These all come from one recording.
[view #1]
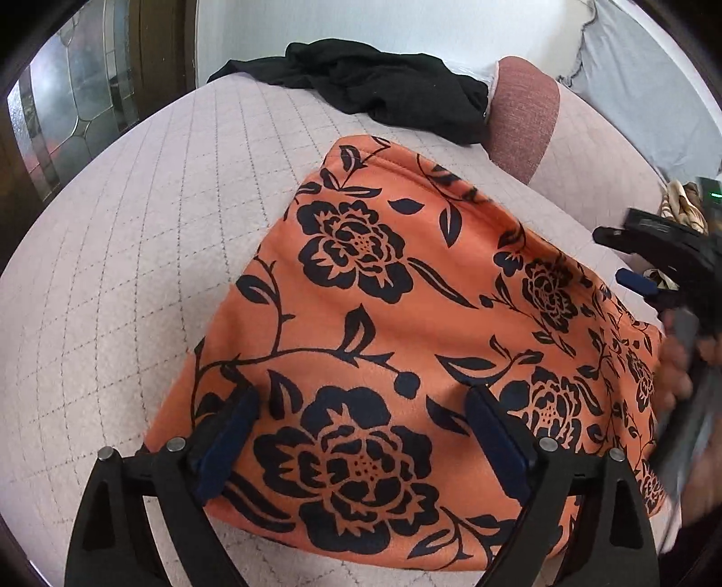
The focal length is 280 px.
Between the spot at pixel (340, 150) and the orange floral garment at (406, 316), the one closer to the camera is the orange floral garment at (406, 316).
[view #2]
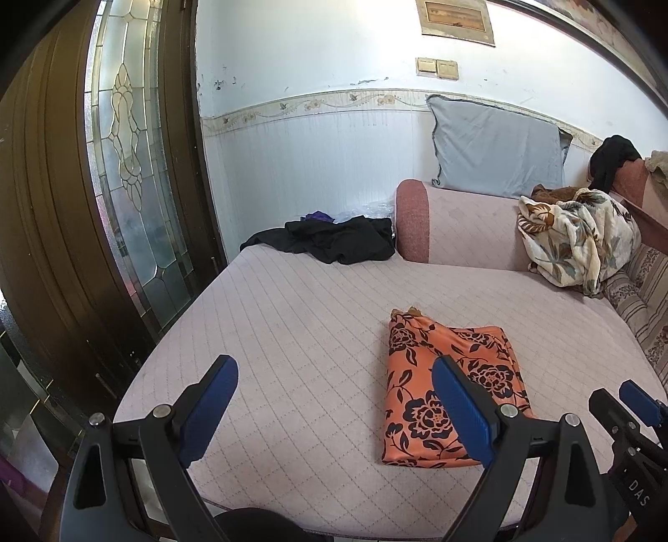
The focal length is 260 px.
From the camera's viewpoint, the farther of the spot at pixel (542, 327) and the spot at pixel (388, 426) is the spot at pixel (542, 327).
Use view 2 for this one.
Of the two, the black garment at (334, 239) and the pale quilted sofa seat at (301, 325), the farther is the black garment.
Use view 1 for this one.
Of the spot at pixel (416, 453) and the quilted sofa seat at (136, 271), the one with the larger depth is the quilted sofa seat at (136, 271).
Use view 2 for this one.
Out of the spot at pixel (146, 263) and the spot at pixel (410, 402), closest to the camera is the spot at pixel (410, 402).
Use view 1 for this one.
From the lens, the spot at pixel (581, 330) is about 0.171m away.
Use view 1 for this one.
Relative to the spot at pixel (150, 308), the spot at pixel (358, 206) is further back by 0.047m.
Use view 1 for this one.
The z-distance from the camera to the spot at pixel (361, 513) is 0.096m.
